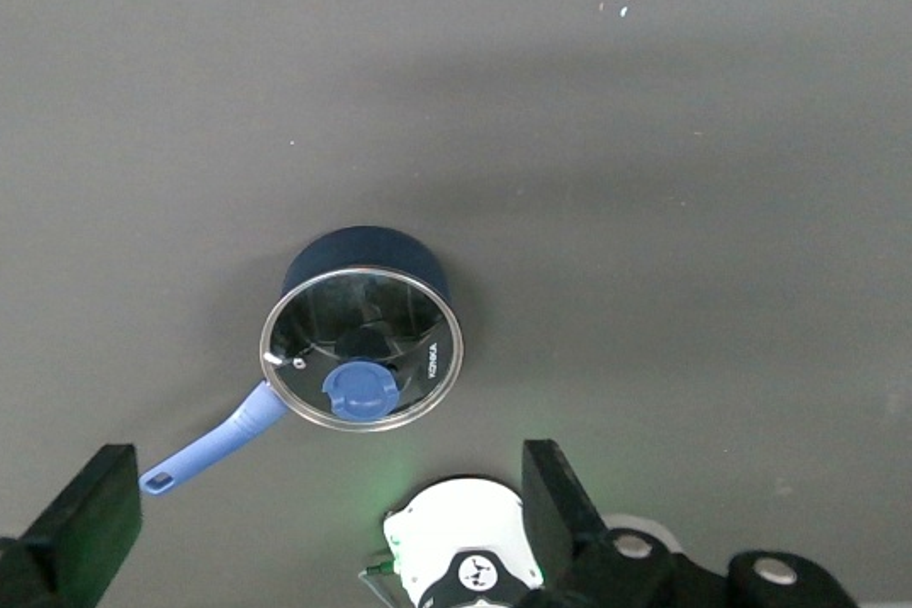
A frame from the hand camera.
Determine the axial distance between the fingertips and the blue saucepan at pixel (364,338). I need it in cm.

38.4

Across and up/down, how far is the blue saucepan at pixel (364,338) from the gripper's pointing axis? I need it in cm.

0.1 to the right, then 5.9 down

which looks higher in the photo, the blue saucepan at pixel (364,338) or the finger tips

the blue saucepan at pixel (364,338)

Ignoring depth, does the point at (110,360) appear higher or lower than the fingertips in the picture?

higher

